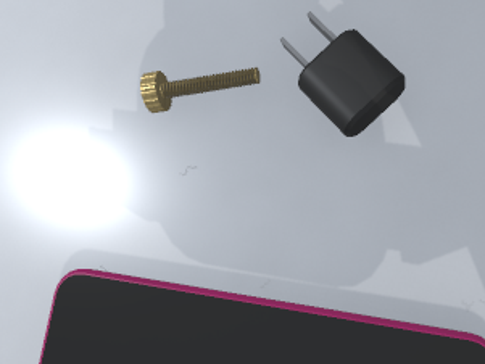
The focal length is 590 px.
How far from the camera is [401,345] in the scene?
0.17 m

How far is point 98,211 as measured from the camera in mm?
222

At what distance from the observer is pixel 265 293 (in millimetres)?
196

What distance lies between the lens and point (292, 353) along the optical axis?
0.18m

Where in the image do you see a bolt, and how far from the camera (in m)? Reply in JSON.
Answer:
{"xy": [165, 91], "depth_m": 0.212}

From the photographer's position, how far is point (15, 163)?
0.24m

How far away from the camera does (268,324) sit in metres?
0.19

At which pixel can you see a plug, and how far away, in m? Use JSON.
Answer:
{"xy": [348, 79], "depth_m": 0.185}

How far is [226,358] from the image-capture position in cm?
18.8
